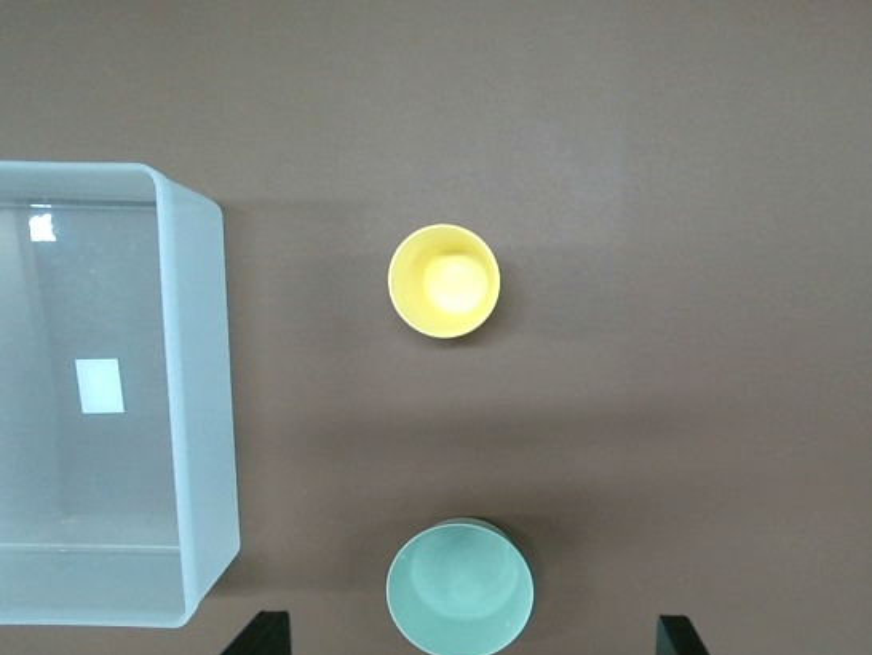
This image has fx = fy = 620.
How far do the arm's fingertips sit from the cup at (x=444, y=283)? Roughly is fine. Spell it out. -> Thirty-seven centimetres
I'm aiming for the bowl at (x=460, y=590): left or right from here? -> Left
gripper pushed 17 centimetres where it points... still short of the bowl at (x=460, y=590)? -> Yes
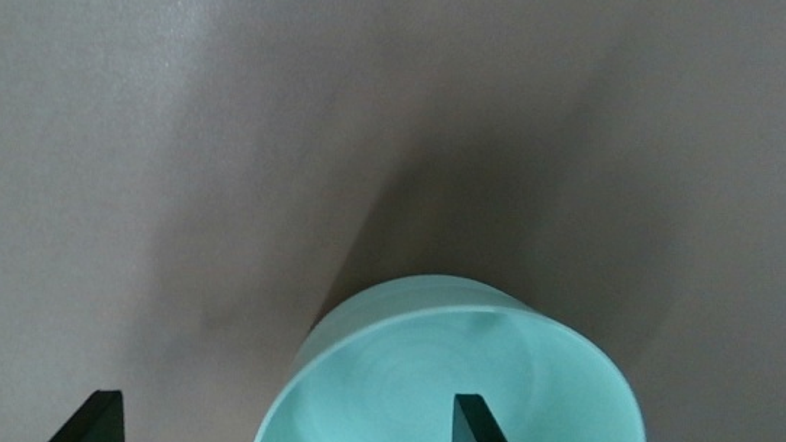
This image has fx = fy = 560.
How far do the arm's fingertips sit from the bowl at (x=425, y=405)? Roughly is fine. Spell it out. -> Seven centimetres
